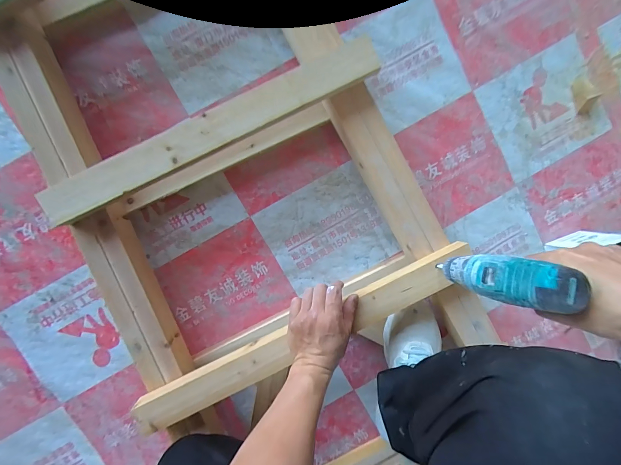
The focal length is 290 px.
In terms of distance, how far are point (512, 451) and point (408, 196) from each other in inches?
14.87

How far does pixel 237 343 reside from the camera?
542 mm

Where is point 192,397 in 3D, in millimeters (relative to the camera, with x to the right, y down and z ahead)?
(-184, 256, 452)

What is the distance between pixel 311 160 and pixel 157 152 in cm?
26.3

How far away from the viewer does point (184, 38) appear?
51.5 centimetres

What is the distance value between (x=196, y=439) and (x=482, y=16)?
88.6 cm

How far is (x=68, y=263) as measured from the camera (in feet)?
1.76

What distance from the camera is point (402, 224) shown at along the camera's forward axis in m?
0.50

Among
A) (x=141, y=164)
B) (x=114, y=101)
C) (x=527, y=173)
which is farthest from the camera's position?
(x=527, y=173)

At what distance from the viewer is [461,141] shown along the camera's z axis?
569mm

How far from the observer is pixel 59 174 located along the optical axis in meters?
0.45

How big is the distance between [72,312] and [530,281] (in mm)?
711

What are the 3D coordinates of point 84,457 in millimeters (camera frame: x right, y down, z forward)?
(-428, 426, 551)

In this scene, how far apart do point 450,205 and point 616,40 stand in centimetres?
44.8

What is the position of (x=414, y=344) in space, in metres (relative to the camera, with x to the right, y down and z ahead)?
(0.183, 0.198, 0.513)

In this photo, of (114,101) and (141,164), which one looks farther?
(114,101)

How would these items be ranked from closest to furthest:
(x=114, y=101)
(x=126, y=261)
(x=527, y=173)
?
(x=126, y=261) < (x=114, y=101) < (x=527, y=173)

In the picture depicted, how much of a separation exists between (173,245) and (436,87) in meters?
0.58

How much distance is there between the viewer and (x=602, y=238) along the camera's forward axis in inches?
21.29

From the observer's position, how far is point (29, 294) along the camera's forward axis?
1.746ft

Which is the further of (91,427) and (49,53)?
(91,427)

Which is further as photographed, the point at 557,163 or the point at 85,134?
the point at 557,163

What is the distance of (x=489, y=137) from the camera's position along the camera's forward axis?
0.57 m
